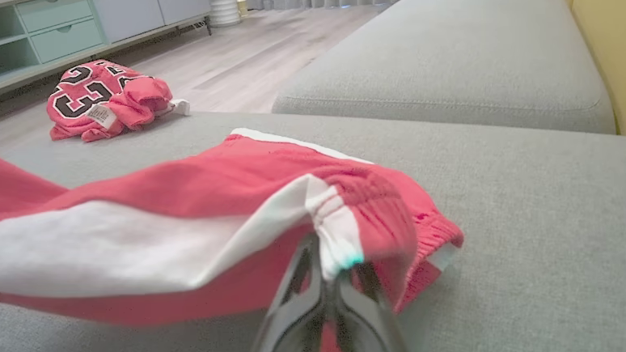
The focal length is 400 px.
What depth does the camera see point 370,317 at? about 7.0 centimeters
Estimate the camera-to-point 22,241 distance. about 11.0 centimeters
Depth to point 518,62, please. about 65.6 centimeters
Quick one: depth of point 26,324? about 26.5 centimeters
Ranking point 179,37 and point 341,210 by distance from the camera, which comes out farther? point 179,37
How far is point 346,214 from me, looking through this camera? about 8.8 centimeters
